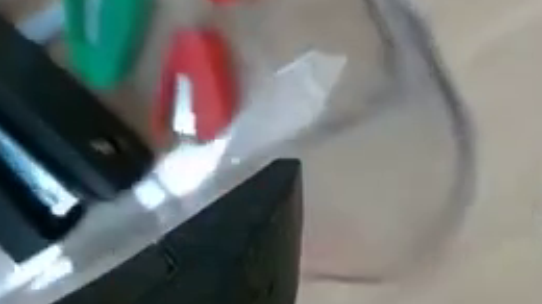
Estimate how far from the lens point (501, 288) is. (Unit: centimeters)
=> About 25.8 cm.
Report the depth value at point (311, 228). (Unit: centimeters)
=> About 26.5 cm.
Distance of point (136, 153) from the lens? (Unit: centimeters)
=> About 25.3 cm.
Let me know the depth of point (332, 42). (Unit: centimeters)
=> About 24.0 cm.
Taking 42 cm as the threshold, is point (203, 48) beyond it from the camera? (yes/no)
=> No.
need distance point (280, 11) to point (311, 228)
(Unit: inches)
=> About 3.3 in.
